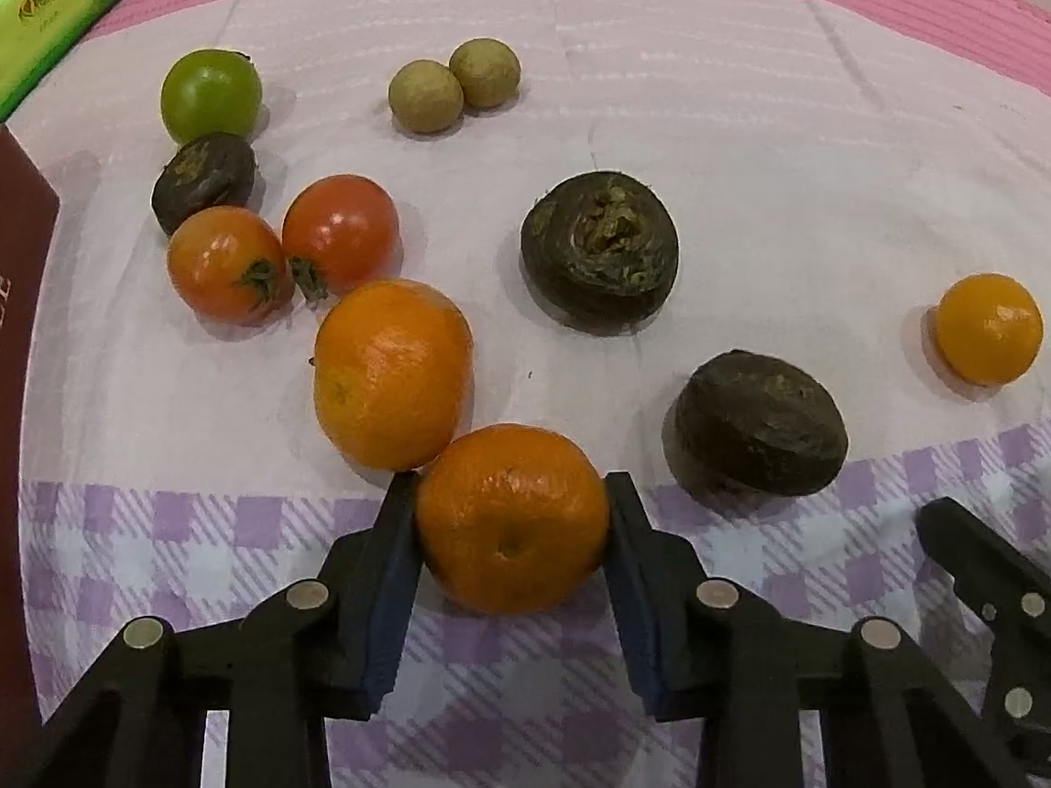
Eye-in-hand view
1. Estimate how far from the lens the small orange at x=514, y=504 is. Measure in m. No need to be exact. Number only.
0.10
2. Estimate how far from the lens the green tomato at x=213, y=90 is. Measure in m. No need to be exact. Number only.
0.15
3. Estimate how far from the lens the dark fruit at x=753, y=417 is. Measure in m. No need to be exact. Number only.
0.11
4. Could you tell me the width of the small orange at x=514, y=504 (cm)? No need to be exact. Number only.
4
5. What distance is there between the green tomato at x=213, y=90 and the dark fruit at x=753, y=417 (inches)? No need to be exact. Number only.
7
